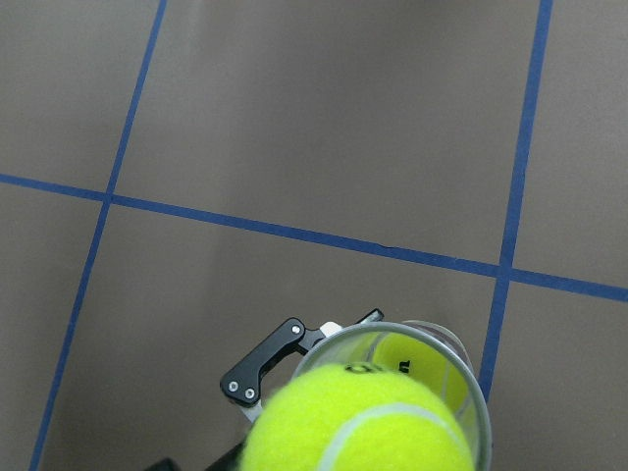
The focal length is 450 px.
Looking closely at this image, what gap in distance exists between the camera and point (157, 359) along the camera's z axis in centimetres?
43.8

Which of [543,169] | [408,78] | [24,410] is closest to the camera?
[543,169]

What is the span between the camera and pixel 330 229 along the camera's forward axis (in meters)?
0.408

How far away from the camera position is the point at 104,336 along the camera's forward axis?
46.0 cm

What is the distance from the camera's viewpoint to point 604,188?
347mm

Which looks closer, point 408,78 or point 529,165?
point 529,165

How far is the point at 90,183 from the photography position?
1.637 ft

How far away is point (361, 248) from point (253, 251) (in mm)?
103

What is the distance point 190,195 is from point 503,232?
0.295 meters

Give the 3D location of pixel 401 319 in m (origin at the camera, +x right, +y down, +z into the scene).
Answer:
(0.073, 0.071, 0.376)

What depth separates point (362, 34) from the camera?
0.432 m

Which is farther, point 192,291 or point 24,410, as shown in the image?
point 24,410

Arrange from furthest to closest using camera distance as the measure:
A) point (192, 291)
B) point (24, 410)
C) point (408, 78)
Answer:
1. point (24, 410)
2. point (192, 291)
3. point (408, 78)

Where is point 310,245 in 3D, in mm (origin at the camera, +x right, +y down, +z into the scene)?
(-3, 11, 411)

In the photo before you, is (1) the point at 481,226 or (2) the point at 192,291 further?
(2) the point at 192,291

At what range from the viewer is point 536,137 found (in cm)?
36.9

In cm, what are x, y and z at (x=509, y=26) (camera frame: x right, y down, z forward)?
(16.9, -17.9, 39.0)

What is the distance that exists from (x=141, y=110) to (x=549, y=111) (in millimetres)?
403

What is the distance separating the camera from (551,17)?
0.381 metres

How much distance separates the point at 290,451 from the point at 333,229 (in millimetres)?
295

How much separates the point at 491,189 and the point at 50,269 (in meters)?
0.457

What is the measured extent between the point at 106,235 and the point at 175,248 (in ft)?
0.287

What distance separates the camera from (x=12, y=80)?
0.563 meters
